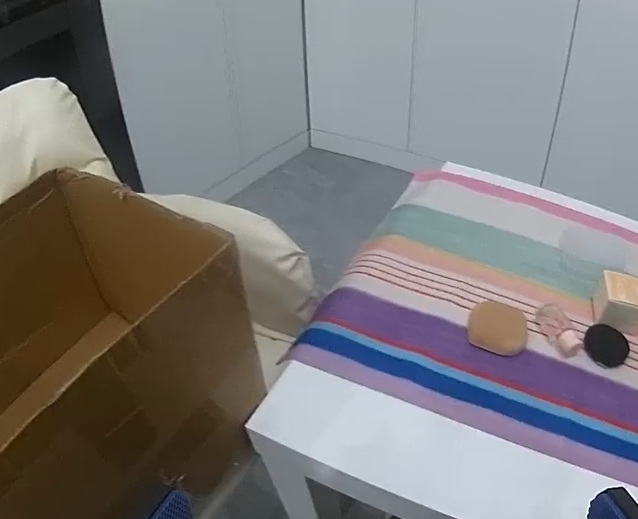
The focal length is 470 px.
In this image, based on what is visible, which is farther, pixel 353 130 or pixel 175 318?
pixel 353 130

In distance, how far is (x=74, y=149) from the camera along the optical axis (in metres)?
0.607

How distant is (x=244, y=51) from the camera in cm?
140.0

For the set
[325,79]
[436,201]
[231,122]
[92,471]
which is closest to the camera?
[92,471]

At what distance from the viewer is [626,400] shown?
372mm

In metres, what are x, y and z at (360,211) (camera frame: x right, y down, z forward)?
(0.128, -0.150, 1.470)

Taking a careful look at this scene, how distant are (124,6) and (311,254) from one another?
86.4 centimetres

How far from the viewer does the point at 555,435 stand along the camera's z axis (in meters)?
0.355

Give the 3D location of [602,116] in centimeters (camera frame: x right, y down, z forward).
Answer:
(76.0, -44.2, 111.2)

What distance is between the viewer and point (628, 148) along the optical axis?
3.626 ft

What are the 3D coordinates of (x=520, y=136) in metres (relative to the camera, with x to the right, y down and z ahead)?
(0.590, -0.398, 1.317)

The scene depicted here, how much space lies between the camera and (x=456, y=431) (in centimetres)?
37.1

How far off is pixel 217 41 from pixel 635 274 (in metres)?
1.254

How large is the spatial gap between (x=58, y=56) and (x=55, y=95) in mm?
2502

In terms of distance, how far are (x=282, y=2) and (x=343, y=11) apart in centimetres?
20.5

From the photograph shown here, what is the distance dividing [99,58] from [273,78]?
670 millimetres

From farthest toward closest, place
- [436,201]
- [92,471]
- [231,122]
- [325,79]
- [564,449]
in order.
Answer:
1. [325,79]
2. [231,122]
3. [436,201]
4. [564,449]
5. [92,471]

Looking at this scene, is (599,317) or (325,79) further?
(325,79)

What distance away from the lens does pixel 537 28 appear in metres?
1.094

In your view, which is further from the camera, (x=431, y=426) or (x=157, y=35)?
(x=157, y=35)

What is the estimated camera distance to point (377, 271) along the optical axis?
53.9 centimetres

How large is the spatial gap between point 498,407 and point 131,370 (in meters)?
0.308

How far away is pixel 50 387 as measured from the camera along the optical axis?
49.0 cm
